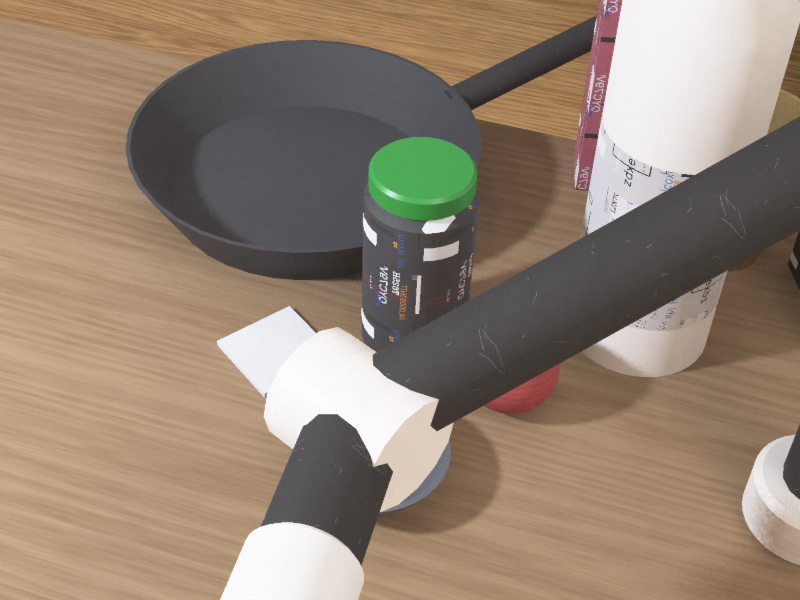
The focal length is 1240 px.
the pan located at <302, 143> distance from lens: 90 centimetres
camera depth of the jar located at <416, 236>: 67 centimetres
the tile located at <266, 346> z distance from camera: 75 centimetres
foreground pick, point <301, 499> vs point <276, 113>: point <301, 499>
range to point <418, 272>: 69 centimetres
